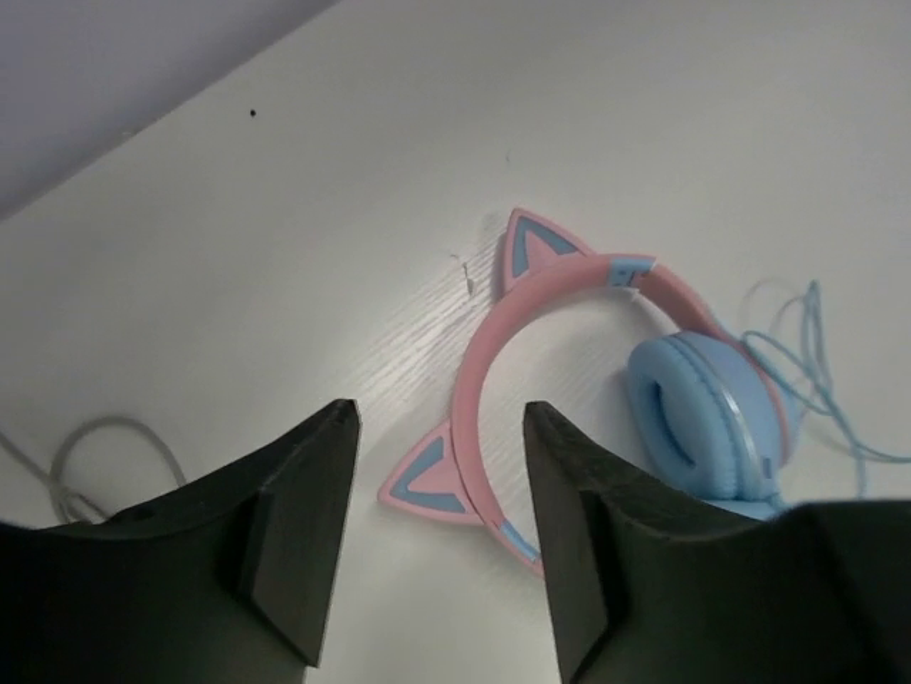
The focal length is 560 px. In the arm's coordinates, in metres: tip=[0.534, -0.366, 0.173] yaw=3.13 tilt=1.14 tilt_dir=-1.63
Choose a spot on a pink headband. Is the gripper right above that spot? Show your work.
Pink headband: pixel (437, 483)
Spot straight below the gripper: (424, 448)
Error right in the picture ≈ 0.007 m
Error up in the picture ≈ -0.017 m
Picture right, in the arm's axes = (cos(yaw), sin(yaw)) = (cos(3.13), sin(3.13)) = (-1.000, 0.012)
Picture up, in the arm's axes = (-sin(yaw), cos(yaw)) = (-0.012, -1.000)
Move = error right × picture right + error up × picture up = 0.007 × (-1.000, 0.012) + (-0.017) × (-0.012, -1.000) = (-0.007, 0.017) m
Target = tip + move = (0.534, -0.366) + (-0.007, 0.017) = (0.527, -0.349) m
Distance to move = √((-0.007)² + 0.017²) = 0.018 m
Lined up (within 0.02 m)? 0.018 < 0.02, so yes
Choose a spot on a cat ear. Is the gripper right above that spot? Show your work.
Cat ear: pixel (535, 241)
Spot straight below the gripper: (424, 448)
Error right in the picture ≈ 0.061 m
Error up in the picture ≈ 0.113 m
Picture right, in the arm's axes = (cos(yaw), sin(yaw)) = (cos(3.13), sin(3.13)) = (-1.000, 0.012)
Picture up, in the arm's axes = (-sin(yaw), cos(yaw)) = (-0.012, -1.000)
Move = error right × picture right + error up × picture up = 0.061 × (-1.000, 0.012) + 0.113 × (-0.012, -1.000) = (-0.062, -0.112) m
Target = tip + move = (0.534, -0.366) + (-0.062, -0.112) = (0.472, -0.478) m
Distance to move = √((-0.062)² + (-0.112)²) = 0.128 m
Lined up (within 0.02 m)? 0.128 ≥ 0.02, so no
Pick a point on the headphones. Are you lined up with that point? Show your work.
Headphones: pixel (716, 423)
Spot straight below the gripper: (424, 448)
Error right in the picture ≈ 0.124 m
Error up in the picture ≈ 0.005 m
Picture right, in the arm's axes = (cos(yaw), sin(yaw)) = (cos(3.13), sin(3.13)) = (-1.000, 0.012)
Picture up, in the arm's axes = (-sin(yaw), cos(yaw)) = (-0.012, -1.000)
Move = error right × picture right + error up × picture up = 0.124 × (-1.000, 0.012) + 0.005 × (-0.012, -1.000) = (-0.124, -0.004) m
Target = tip + move = (0.534, -0.366) + (-0.124, -0.004) = (0.410, -0.370) m
Distance to move = √((-0.124)² + (-0.004)²) = 0.124 m
Lined up (within 0.02 m)? 0.124 ≥ 0.02, so no
